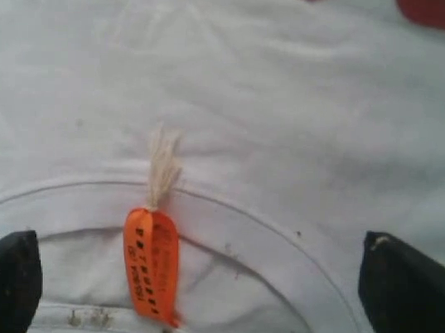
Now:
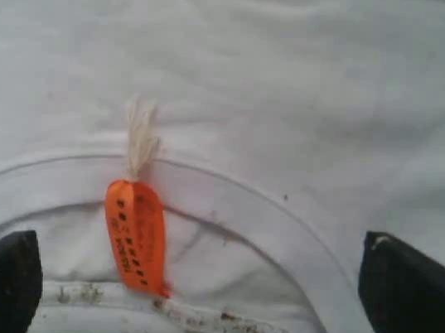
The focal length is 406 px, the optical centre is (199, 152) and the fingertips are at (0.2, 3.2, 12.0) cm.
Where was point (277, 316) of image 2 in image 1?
out of view
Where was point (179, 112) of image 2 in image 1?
[201, 143]
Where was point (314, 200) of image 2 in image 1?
[326, 238]
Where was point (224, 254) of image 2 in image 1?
[235, 287]
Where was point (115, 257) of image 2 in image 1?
[129, 284]
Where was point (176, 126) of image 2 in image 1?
[198, 157]
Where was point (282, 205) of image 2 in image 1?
[295, 241]
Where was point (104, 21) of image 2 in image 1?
[135, 53]
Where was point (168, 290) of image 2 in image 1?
[178, 320]
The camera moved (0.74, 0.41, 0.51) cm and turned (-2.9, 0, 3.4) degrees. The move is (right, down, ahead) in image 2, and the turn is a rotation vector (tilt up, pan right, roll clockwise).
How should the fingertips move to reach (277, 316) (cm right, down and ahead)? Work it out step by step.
Match in image 1: out of view, so can't triangulate
Depth ~ 16.3 cm
Right of the camera = (x - centre x) * depth / focal length = (277 - 199) * 16.3 / 406 = 3.1 cm
Down from the camera = (y - centre y) * depth / focal length = (316 - 152) * 16.3 / 406 = 6.6 cm
Offset = (right, down, depth) - fingertips = (3.1, 6.6, 16.3) - (0.2, 3.2, 12.0) = (2.9, 3.4, 4.3) cm
Would the fingertips close on that exact spot? no
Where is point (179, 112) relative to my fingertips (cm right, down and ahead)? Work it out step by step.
Match in image 1: (201, 143)
Lens distortion: small
With the camera's turn undone = (201, 143) rotated by (2.9, 0, -3.4) degrees = (200, 122)
Disparity in x = 200 - 179 = 21 px
Pixels from centre = 200 - 199 = 1 px
Depth = (focal length * move right - pixels from centre * move ahead) / disparity = (406 * 0.74 - 1 * 0.51) / 21 = (300.44 - 0.51) / 21 = 299.93 / 21 = 14.3 cm
Right of the camera = (x - centre x) * depth / focal length = (179 - 199) * 14.3 / 406 = -0.7 cm
Down from the camera = (y - centre y) * depth / focal length = (112 - 152) * 14.3 / 406 = -1.4 cm
Offset = (right, down, depth) - fingertips = (-0.7, -1.4, 14.3) - (0.2, 3.2, 12.0) = (-0.9, -4.6, 2.3) cm
Would the fingertips close on that exact spot? no
